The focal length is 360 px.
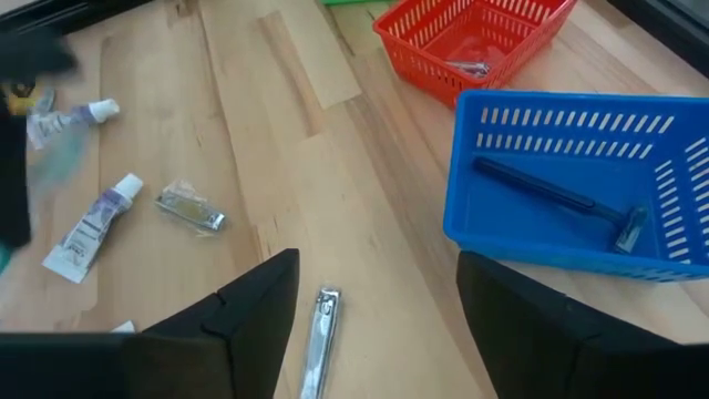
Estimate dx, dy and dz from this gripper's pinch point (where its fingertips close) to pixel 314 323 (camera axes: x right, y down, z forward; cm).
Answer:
(-3.6, 6.5, 13.6)

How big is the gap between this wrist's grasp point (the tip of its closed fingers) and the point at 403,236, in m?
0.164

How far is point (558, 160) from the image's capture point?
27.2cm

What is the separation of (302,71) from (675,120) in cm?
30.5

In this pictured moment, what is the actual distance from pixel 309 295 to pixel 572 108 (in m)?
0.221

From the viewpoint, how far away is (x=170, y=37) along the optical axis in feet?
1.445

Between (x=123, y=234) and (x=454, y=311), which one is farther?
(x=123, y=234)

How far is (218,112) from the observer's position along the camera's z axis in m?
0.365

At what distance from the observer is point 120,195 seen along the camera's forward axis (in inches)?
12.34

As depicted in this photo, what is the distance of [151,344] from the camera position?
0.040m

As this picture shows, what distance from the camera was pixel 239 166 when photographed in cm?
32.8

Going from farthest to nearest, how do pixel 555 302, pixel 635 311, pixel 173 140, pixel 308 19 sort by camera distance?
pixel 308 19
pixel 173 140
pixel 635 311
pixel 555 302

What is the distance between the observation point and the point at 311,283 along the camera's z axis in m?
0.266

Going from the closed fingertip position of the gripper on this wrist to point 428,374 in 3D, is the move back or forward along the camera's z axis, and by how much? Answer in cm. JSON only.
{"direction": "forward", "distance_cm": 11.6}

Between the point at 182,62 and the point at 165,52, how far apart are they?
0.116 ft

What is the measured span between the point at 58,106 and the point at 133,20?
0.500 ft

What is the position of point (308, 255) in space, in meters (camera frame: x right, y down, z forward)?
(-0.033, 0.042, 0.277)

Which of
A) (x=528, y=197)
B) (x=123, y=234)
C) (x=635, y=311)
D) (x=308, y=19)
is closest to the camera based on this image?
(x=635, y=311)

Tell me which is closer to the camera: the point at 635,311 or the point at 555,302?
the point at 555,302

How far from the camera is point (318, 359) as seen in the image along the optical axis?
0.233 meters

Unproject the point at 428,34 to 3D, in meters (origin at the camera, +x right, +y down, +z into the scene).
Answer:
(0.074, -0.159, 0.343)

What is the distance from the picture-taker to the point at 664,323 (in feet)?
0.707

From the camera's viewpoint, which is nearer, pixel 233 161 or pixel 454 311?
pixel 454 311

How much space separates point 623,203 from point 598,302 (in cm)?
7.4

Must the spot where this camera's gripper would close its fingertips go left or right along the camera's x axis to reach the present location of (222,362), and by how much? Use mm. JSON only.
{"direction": "left", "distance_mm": 31}

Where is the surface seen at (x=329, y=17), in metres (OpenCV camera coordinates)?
(-0.024, -0.206, 0.403)

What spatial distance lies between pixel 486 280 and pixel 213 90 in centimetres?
37.2
